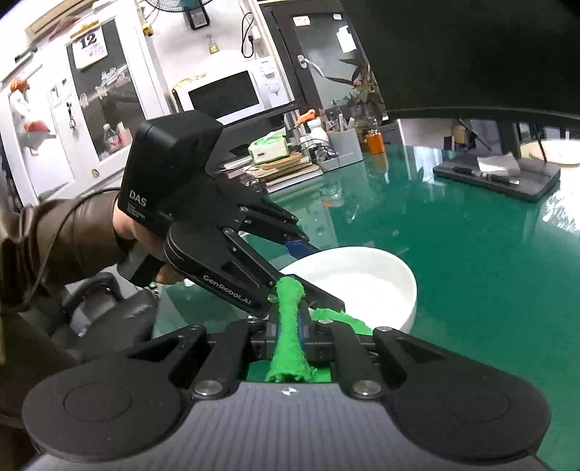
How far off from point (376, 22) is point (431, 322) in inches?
21.91

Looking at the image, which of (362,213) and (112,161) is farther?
(112,161)

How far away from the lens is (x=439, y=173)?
43.4 cm

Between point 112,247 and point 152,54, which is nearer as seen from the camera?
point 112,247

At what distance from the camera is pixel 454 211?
0.324 metres

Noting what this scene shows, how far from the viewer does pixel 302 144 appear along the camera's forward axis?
29.99 inches

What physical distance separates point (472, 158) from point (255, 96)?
2.981 feet

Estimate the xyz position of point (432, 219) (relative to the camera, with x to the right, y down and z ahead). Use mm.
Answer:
(193, -36, 325)

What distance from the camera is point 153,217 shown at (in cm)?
18.3

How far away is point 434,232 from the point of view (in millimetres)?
300

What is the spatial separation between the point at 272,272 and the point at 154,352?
4.95 inches

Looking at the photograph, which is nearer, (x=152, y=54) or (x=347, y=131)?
(x=347, y=131)

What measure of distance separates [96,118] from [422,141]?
2012 millimetres

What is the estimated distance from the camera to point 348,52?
1.164m

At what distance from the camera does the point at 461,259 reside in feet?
0.791

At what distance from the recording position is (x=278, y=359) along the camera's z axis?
3.44 inches

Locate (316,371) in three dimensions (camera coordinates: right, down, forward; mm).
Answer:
(10, 45, 89)
